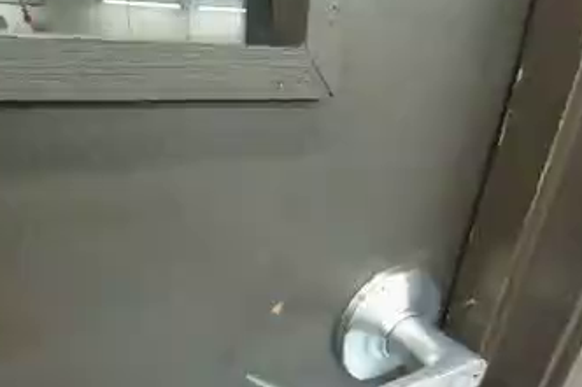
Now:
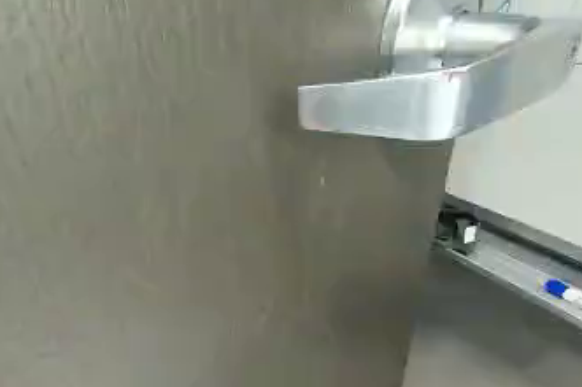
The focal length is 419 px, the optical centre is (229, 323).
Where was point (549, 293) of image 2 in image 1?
hidden
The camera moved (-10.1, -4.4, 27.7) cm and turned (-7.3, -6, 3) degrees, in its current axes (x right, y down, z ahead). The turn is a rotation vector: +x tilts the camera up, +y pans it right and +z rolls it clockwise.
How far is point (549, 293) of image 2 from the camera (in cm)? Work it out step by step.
In image 1: hidden, so can't triangulate
Depth ≈ 58.1 cm
